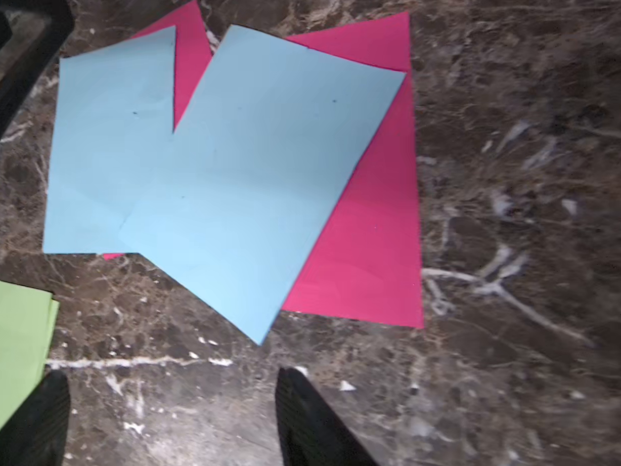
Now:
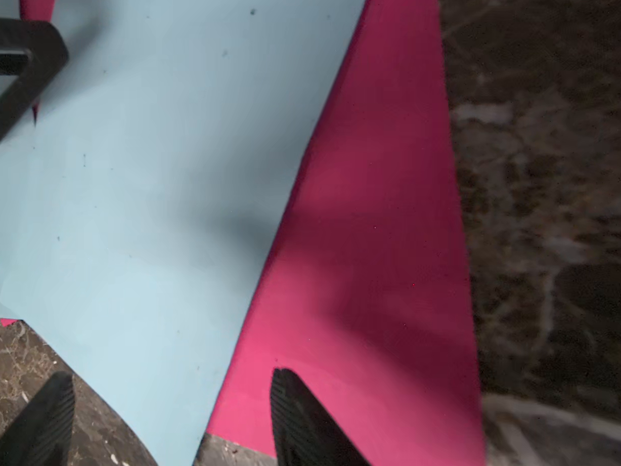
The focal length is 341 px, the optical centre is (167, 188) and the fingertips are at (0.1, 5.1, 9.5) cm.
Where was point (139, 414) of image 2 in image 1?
[230, 303]
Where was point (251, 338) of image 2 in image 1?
[316, 254]
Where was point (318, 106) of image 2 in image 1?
[362, 149]
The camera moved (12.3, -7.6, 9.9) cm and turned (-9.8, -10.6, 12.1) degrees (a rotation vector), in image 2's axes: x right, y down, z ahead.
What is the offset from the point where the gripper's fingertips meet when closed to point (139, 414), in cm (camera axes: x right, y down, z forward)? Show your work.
Same point in image 1: (230, 303)
Lens distortion: small
With the camera's turn undone = (230, 303) rotated by (9.8, 10.6, -12.1) degrees = (312, 223)
Disparity in y = 223 − 414 = -191 px
Pixels from centre = 223 − 188 = 35 px
Depth = (focal length × move down − pixels from centre × move ahead) / disparity = (341 × (-7.6) − 35 × 9.9) / (-191) = (-2591.6 − 346.5) / (-191) = -2938.1 / (-191) = 15.4 cm
Right of the camera ≈ -1.2 cm
Down from the camera ≈ 9.5 cm
From the fingertips = (right, down, depth) − fingertips = (-1.2, 9.5, 15.4) − (0.1, 5.1, 9.5) = (-1.3, 4.4, 5.9) cm
If I closed now, would that point be between the fingertips? no
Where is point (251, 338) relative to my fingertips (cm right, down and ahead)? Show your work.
Same point in image 1: (316, 254)
Lens distortion: small
With the camera's turn undone = (316, 254) rotated by (9.8, 10.6, -12.1) degrees = (402, 156)
Disparity in y = 156 − 338 = -182 px
Pixels from centre = 156 − 188 = -32 px
Depth = (focal length × move down − pixels from centre × move ahead) / disparity = (341 × (-7.6) − (-32) × 9.9) / (-182) = (-2591.6 − (-316.8)) / (-182) = -2274.8 / (-182) = 12.5 cm
Right of the camera ≈ 3.1 cm
Down from the camera ≈ 5.1 cm
From the fingertips = (right, down, depth) − fingertips = (3.1, 5.1, 12.5) − (0.1, 5.1, 9.5) = (3.0, 0.0, 3.0) cm
If I closed now, would that point be between the fingertips? no
